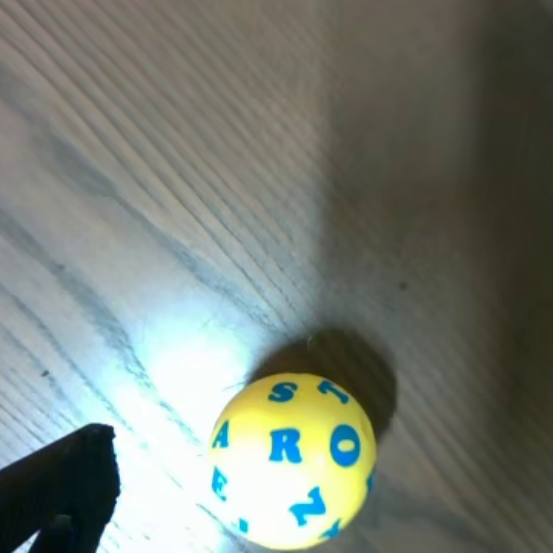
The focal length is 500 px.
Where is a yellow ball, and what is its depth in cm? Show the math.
Position in the image: (291, 458)
Edges: (211, 461), (374, 461)
Apparent size = 374 - 211 = 163 px
Physical size ≈ 5.9 cm
Depth = focal length * physical size / apparent size = 500 * 5.9 / 163 = 18.1 cm
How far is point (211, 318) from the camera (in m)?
0.226
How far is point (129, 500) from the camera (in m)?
0.231
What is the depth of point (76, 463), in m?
0.083
